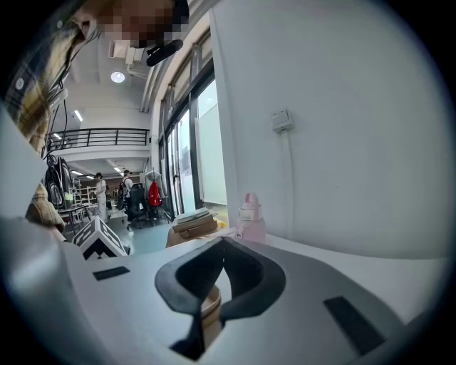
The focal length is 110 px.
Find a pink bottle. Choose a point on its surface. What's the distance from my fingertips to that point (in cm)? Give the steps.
Where the fingertips would meet: pixel (219, 233), depth ≈ 10.7 cm
Pink bottle: pixel (251, 226), depth ≈ 32.8 cm
Ahead = object depth - fingertip depth = 32.8 - 10.7 = 22.1 cm
Right of the fingertips ≈ 8.6 cm
Down from the fingertips ≈ 8.5 cm
Distance = √(ahead² + right² + down²) = √(22.1² + 8.6² + 8.5²) = 25.2 cm
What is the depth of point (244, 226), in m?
0.334
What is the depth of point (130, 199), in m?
2.278
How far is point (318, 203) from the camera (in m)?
0.329
